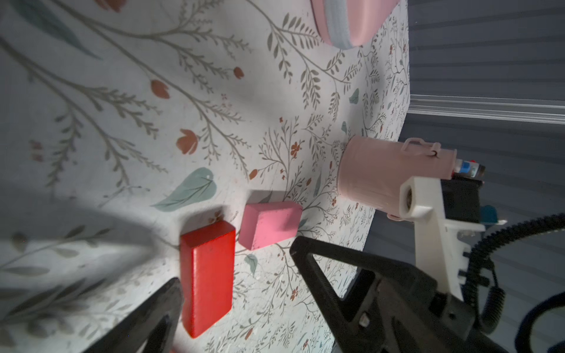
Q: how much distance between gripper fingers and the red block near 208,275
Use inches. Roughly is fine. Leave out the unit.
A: 2
